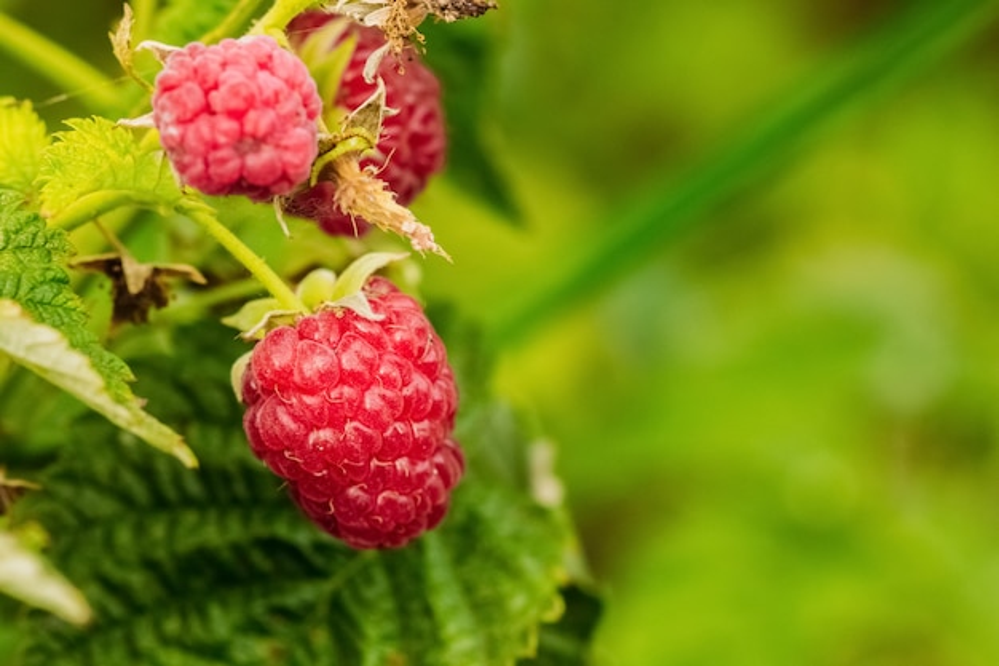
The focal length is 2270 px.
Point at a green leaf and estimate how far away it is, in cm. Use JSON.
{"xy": [273, 556], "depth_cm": 23.8}
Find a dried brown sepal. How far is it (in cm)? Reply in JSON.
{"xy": [377, 203], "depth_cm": 18.3}
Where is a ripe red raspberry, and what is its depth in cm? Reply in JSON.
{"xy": [358, 417], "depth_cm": 19.6}
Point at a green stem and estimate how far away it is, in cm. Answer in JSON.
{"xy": [241, 254], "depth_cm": 18.8}
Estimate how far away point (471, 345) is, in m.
0.261
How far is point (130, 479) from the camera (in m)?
0.235
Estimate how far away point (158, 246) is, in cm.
23.6
